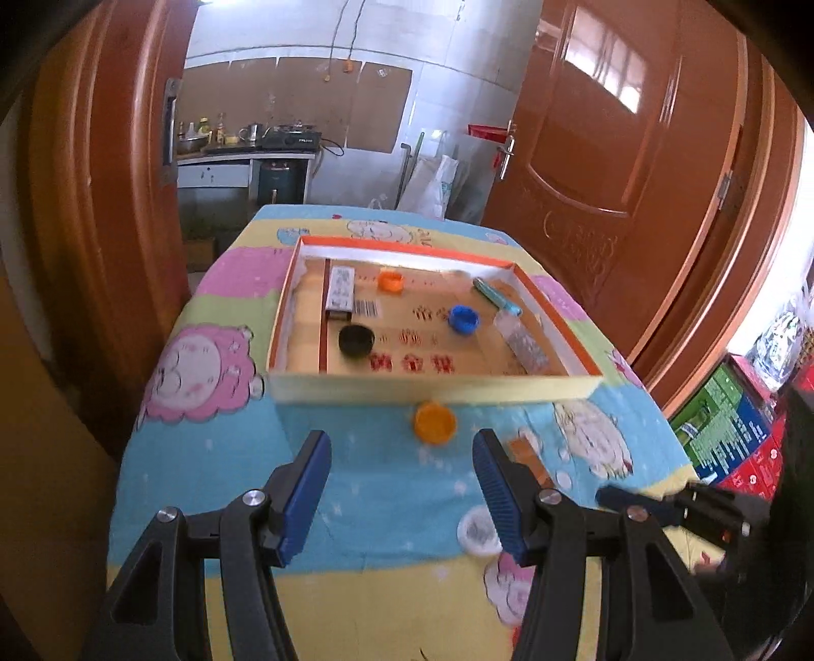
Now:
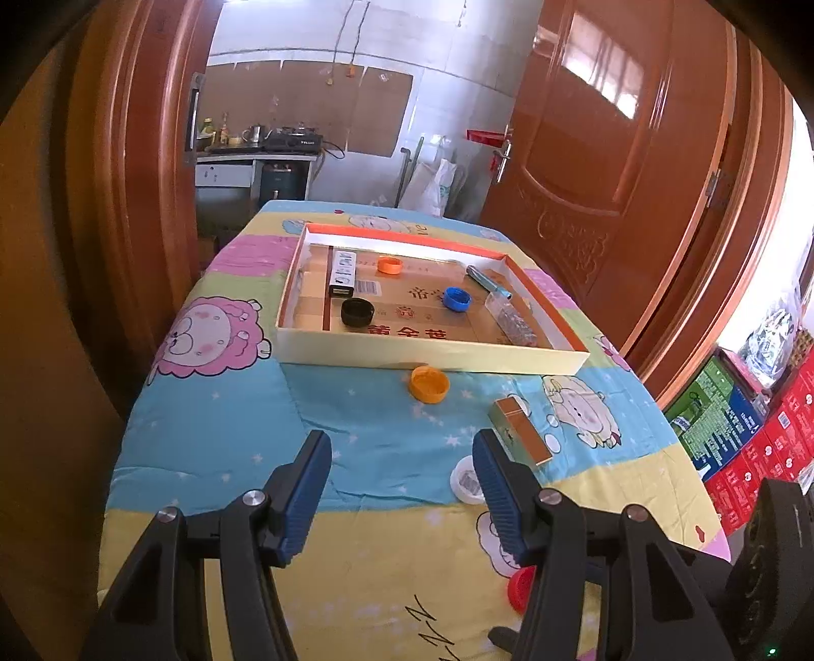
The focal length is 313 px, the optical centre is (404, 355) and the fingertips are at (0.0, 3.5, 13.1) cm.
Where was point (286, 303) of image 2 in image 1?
[278, 331]
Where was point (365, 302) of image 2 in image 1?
[364, 329]
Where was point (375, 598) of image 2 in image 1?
[380, 654]
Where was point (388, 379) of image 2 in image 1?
[392, 418]
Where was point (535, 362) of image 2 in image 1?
[548, 391]
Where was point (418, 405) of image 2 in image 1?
[424, 448]
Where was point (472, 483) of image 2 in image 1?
[480, 534]
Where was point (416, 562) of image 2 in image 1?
[422, 617]
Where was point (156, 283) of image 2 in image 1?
[138, 308]
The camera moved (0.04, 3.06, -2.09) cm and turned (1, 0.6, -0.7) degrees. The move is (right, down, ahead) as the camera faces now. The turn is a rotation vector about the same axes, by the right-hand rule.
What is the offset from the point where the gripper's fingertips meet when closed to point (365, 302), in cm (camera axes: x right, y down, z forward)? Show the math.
In image 1: (364, 329)
Lens distortion: small
With the camera's turn undone = (364, 329) rotated by (-1, -0.6, 0.7) degrees = (361, 334)
Shift in y = 334 - 302 = 32 px
Pixels from centre = 334 - 355 = -21 px
Depth = (focal length * move down - pixels from centre * move ahead) / shift = (313 * 3.06 - (-21) * (-2.09)) / 32 = (957.78 - 43.89) / 32 = 913.89 / 32 = 28.6 cm
Right of the camera = (x - centre x) * depth / focal length = (365 - 404) * 28.6 / 313 = -3.6 cm
Down from the camera = (y - centre y) * depth / focal length = (302 - 355) * 28.6 / 313 = -4.8 cm
Offset = (right, down, depth) - fingertips = (-3.6, -4.8, 28.6) - (0.0, 3.5, 13.1) = (-3.6, -8.3, 15.5) cm
Between the fingers? no
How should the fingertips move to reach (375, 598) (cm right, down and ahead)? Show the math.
In image 1: (380, 654)
Lens distortion: too large to triangulate
Depth ≈ 12.0 cm
Right of the camera ≈ -1.4 cm
Down from the camera ≈ 12.1 cm
Offset = (right, down, depth) - fingertips = (-1.4, 12.1, 12.0) - (0.0, 3.5, 13.1) = (-1.4, 8.6, -1.1) cm
Between the fingers? no
